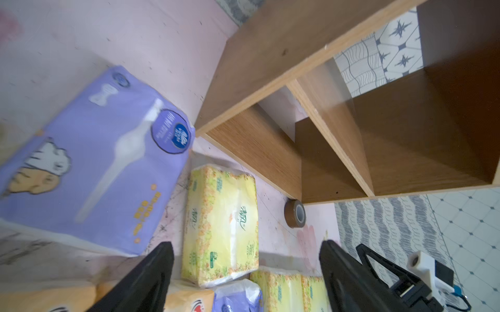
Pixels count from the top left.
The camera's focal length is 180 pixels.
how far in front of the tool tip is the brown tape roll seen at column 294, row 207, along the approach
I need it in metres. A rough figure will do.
0.24 m.
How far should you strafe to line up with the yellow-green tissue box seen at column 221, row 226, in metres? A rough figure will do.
Left by 0.03 m.
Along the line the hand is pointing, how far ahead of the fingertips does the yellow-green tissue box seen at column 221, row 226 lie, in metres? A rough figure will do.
0.09 m.
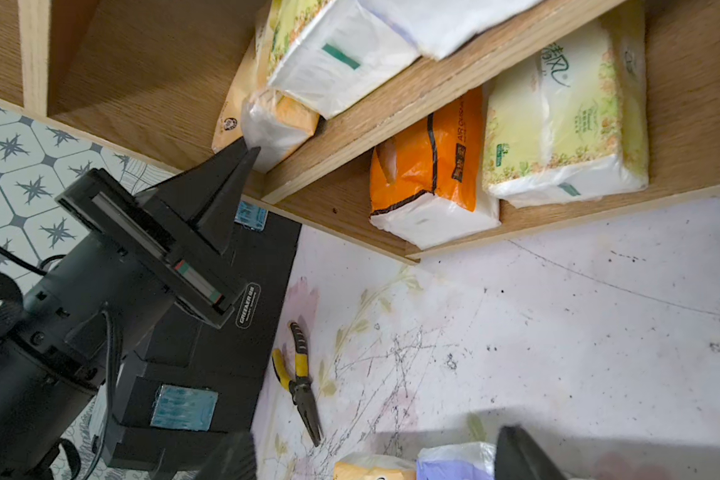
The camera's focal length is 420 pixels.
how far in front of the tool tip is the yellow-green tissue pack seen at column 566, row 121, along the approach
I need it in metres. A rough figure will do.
0.19 m.
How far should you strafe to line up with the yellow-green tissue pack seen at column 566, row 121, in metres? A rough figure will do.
Right by 0.12 m.
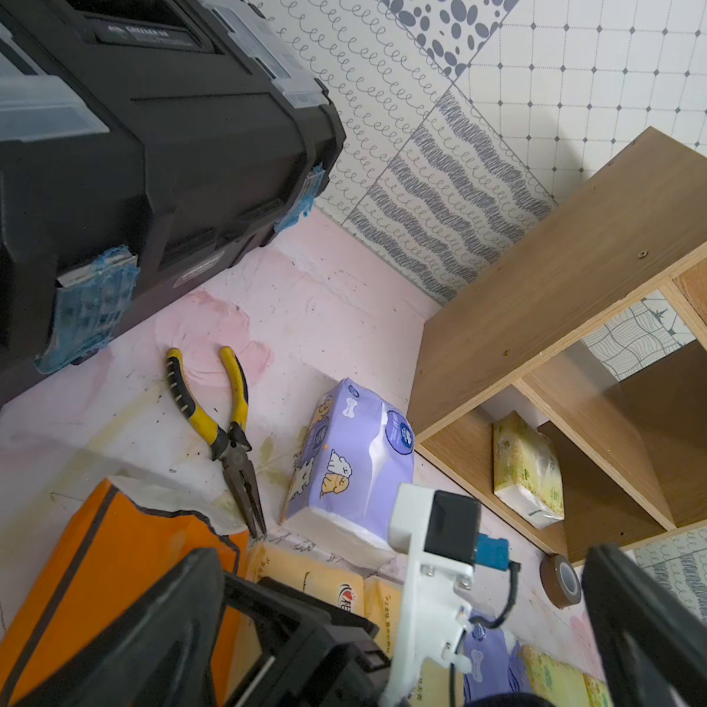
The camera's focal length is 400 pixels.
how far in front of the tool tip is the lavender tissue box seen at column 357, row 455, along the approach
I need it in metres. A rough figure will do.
0.21 m.
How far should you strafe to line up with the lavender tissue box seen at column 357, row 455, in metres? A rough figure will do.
Left by 0.04 m.
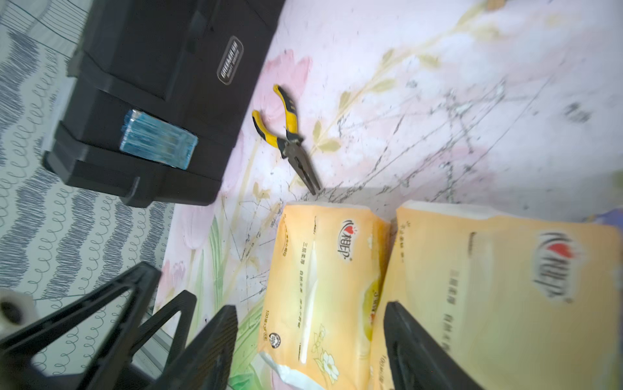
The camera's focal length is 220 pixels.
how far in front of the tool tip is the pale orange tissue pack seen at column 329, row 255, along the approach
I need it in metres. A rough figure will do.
0.07 m.
